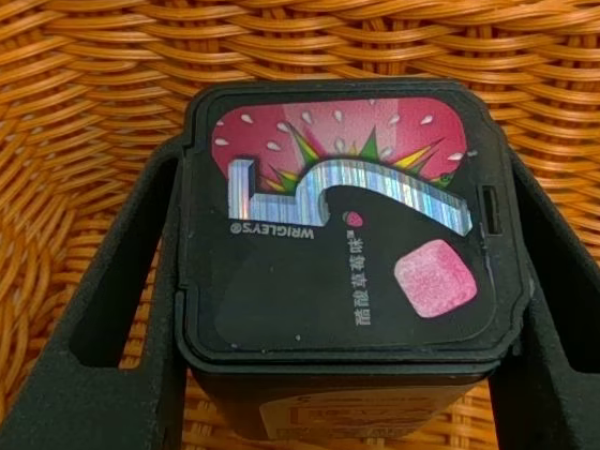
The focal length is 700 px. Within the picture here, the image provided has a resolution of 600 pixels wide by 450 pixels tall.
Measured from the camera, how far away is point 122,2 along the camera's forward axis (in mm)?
172

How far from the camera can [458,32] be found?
0.560 feet

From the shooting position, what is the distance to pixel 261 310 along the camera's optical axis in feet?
0.32

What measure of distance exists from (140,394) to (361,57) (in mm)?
118

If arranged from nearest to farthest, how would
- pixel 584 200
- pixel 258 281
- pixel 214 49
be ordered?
pixel 258 281
pixel 214 49
pixel 584 200

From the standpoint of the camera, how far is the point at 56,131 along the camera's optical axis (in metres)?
0.20

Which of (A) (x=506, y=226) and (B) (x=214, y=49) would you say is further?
(B) (x=214, y=49)

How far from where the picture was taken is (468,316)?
9.6cm

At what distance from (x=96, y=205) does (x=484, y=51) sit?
0.13m

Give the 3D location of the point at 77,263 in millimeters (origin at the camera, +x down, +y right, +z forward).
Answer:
(12, -71, 218)

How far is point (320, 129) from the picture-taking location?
108mm

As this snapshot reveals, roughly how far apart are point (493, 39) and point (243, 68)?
6.4cm

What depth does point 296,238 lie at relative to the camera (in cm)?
10.1

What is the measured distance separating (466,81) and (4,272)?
140 mm

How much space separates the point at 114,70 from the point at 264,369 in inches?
4.85

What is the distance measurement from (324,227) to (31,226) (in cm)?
13.7

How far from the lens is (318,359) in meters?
0.09

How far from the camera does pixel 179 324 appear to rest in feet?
0.32

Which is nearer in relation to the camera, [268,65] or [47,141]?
[268,65]

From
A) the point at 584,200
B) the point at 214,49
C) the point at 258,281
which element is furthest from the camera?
the point at 584,200

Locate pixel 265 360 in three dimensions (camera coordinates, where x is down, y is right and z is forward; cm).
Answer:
(1.8, -0.5, 9.5)

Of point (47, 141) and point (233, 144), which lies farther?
point (47, 141)

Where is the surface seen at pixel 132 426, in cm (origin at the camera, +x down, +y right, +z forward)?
(2.3, -2.0, 8.1)
